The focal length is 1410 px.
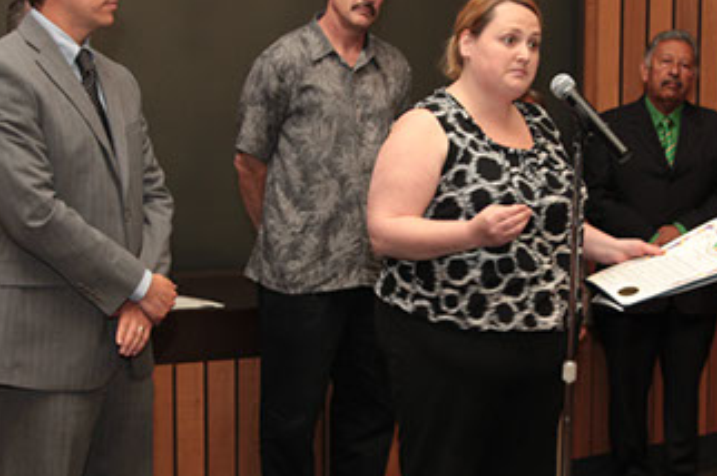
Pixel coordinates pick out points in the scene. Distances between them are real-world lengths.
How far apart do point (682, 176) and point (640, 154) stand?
163mm

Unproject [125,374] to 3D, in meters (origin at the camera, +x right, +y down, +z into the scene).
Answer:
(-0.46, 0.27, 2.83)

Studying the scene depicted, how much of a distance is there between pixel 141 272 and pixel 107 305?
9cm

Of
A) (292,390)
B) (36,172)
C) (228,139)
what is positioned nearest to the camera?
(36,172)

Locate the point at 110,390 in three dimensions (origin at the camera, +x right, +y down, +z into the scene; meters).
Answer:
(-0.49, 0.30, 2.81)

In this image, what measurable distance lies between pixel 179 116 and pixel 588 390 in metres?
1.71

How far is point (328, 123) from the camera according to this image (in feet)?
12.9

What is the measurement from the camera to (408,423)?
2.88 metres

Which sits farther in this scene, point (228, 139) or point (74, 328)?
point (228, 139)

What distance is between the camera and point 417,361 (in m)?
2.84

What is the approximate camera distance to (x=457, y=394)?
282 centimetres

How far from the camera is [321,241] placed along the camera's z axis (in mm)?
3892

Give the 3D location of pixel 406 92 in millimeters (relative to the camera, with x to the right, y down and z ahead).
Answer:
(138, -417, 4086)

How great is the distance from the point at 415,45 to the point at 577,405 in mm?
1422

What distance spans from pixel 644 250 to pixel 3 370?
130 centimetres

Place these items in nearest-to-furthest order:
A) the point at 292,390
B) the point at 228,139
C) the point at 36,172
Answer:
the point at 36,172 → the point at 292,390 → the point at 228,139

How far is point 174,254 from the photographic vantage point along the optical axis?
15.3 feet

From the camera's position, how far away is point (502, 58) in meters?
2.79

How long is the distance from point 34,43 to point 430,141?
0.78 m

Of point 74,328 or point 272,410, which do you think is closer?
point 74,328

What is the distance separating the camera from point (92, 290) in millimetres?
2665

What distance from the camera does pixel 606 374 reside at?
5029 mm
